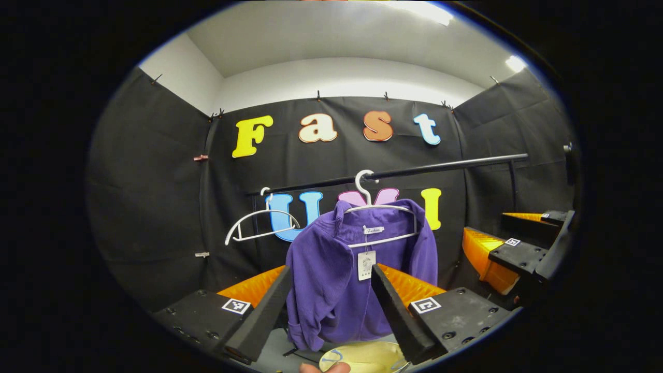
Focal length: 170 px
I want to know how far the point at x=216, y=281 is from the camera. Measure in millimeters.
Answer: Roughly 788 millimeters.
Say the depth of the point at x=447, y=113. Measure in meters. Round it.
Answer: Roughly 0.97 meters.
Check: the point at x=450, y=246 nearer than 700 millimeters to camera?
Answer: No.
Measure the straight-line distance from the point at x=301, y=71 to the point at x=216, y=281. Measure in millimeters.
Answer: Roughly 2349 millimeters.
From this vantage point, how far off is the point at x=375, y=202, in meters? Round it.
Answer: Roughly 0.90 meters.
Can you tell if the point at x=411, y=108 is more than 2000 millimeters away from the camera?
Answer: No.
